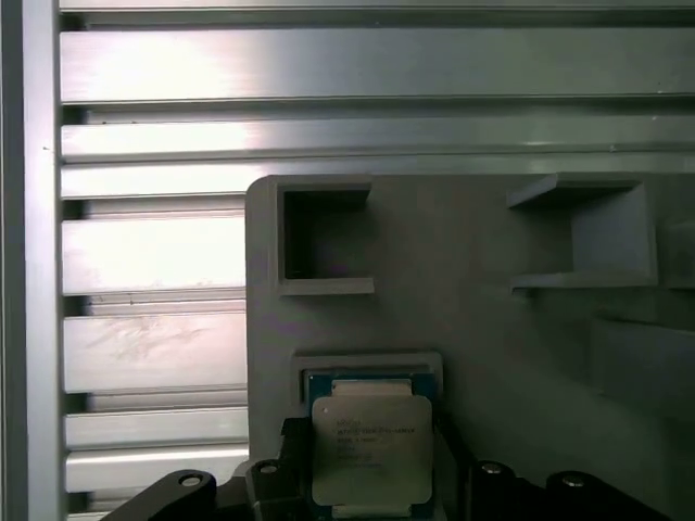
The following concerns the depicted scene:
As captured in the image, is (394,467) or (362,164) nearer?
(394,467)

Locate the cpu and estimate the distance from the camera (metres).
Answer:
[370,445], 0.148 metres

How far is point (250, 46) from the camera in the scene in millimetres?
183

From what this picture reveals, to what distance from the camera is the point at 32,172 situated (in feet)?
0.581

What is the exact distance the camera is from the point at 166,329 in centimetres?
17.8

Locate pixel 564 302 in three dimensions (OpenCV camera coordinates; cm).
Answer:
(9.1, 1.5, 17.8)

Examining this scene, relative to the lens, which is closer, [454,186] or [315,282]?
[315,282]

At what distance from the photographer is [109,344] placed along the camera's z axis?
0.176 m

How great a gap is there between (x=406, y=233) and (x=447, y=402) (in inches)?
2.76

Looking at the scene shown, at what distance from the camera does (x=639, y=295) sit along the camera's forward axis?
7.10 inches

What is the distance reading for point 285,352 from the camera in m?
0.172

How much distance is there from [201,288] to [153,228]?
3.2 centimetres

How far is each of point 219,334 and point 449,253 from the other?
0.100m

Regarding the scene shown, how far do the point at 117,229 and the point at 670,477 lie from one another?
0.829 ft

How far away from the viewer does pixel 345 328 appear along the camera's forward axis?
0.173 m

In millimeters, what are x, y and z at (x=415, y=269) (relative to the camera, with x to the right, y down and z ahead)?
(28, 2, 176)

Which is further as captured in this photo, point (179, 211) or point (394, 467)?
point (179, 211)

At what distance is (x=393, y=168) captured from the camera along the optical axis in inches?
7.27
